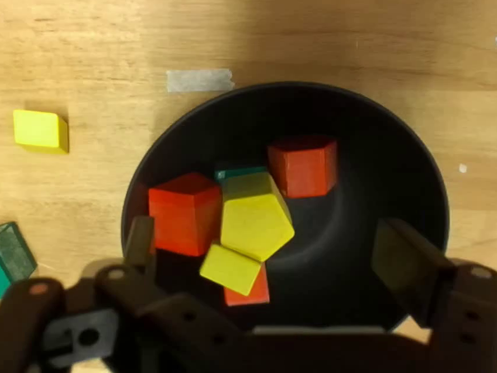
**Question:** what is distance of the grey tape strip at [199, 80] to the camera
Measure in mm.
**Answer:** 262 millimeters.

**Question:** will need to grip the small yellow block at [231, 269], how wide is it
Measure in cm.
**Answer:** 2.0 centimeters.

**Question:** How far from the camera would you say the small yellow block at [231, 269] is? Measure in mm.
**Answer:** 224 millimeters.

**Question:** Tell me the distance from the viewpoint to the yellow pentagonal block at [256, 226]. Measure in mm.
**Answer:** 220 millimeters.

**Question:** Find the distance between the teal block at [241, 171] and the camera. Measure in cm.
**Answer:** 25.0 centimeters.

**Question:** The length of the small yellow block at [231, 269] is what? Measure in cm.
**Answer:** 2.8 centimeters.

